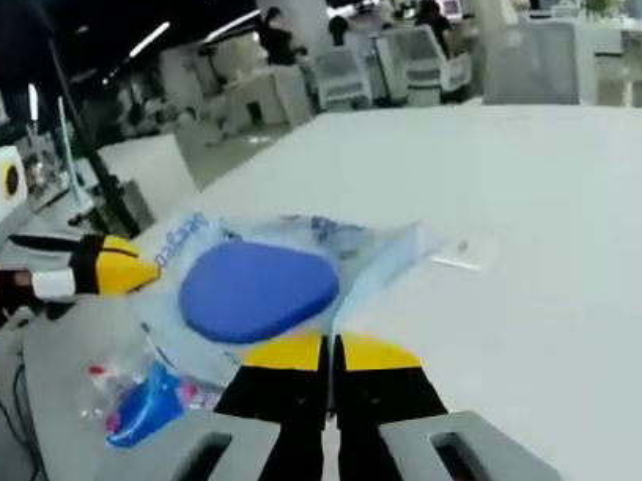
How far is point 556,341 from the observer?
0.25 metres

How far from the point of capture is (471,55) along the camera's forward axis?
2314mm

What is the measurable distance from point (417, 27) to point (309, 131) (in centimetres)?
188.7

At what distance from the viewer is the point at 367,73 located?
9.456 ft

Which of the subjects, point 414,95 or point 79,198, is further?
point 414,95

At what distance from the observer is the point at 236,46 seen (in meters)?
4.50

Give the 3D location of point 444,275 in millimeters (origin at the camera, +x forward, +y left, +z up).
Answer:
(382, -147, -46)

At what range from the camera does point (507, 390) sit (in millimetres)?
242

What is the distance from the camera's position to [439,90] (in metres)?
2.38

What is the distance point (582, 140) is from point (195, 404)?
77.1cm

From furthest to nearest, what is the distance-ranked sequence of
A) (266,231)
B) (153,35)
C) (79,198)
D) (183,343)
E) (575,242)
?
(153,35), (79,198), (575,242), (266,231), (183,343)

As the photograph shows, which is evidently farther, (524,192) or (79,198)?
(79,198)

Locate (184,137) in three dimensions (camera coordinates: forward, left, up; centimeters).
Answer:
(457.2, 207.2, 149.9)

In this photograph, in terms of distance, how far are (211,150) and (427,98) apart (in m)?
3.15

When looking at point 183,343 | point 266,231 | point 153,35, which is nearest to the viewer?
point 183,343

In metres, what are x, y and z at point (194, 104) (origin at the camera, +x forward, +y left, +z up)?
(4.903, 2.120, 2.188)

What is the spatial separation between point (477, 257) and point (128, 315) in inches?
21.51

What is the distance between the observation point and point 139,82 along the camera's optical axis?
14.228ft

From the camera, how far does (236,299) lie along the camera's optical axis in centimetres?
18.4

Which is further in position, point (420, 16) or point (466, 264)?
point (420, 16)

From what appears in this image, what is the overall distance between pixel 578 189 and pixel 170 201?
7.278ft

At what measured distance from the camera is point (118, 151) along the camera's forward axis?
2397mm

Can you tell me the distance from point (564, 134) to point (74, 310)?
3.569ft
